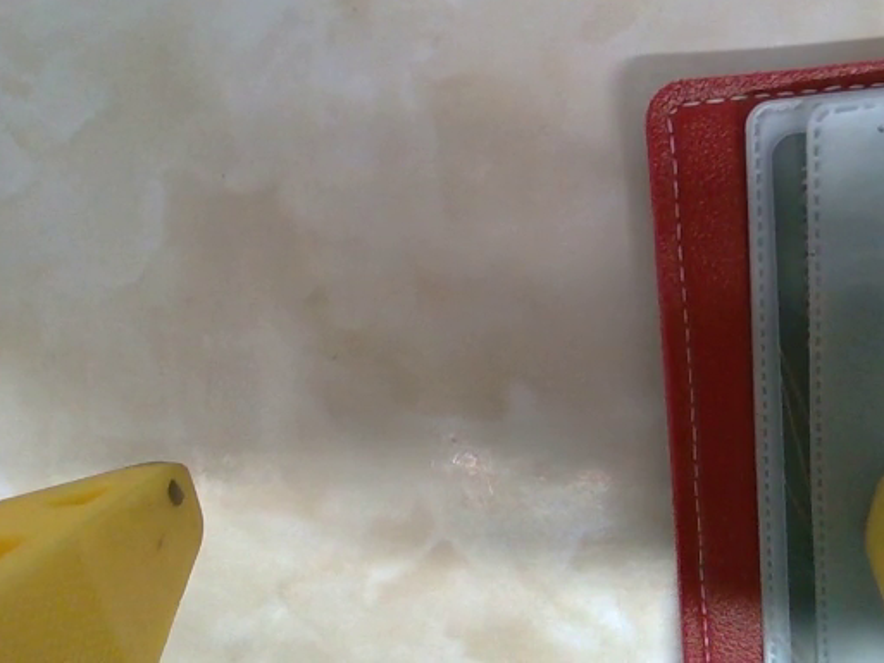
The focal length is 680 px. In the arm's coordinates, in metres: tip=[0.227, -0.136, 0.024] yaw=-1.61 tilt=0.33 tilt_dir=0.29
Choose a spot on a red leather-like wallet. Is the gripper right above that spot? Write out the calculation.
Red leather-like wallet: pixel (698, 116)
Spot straight below the gripper: (543, 455)
Offset right in the image ≈ 0.022 m
Offset up in the image ≈ 0.053 m
Image right, in the arm's axes = (cos(yaw), sin(yaw)) = (cos(-1.61), sin(-1.61)) = (-0.039, -0.999)
Image up, in the arm's axes = (-sin(yaw), cos(yaw)) = (0.999, -0.039)
Move = offset right · image right + offset up · image up = 0.022 · (-0.039, -0.999) + 0.053 · (0.999, -0.039) = (0.052, -0.024) m
Goal = tip + move = (0.227, -0.136) + (0.052, -0.024) = (0.279, -0.160) m
Distance to move = √(0.052² + (-0.024)²) = 0.057 m
Lined up (within 0.02 m)? 0.057 ≥ 0.02, so no
